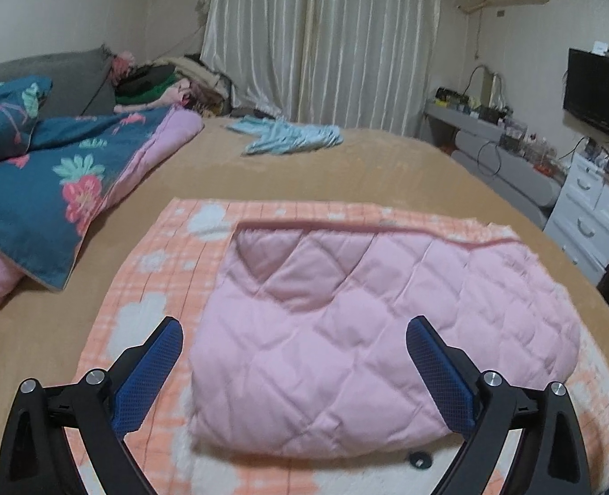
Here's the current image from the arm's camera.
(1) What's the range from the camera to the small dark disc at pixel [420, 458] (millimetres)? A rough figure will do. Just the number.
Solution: 227
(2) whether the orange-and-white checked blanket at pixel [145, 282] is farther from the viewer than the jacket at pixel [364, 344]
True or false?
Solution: true
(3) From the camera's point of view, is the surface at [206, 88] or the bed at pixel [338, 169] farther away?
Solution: surface at [206, 88]
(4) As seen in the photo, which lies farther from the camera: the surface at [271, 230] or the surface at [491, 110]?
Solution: surface at [491, 110]
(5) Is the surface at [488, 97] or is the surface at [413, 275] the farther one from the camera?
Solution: surface at [488, 97]
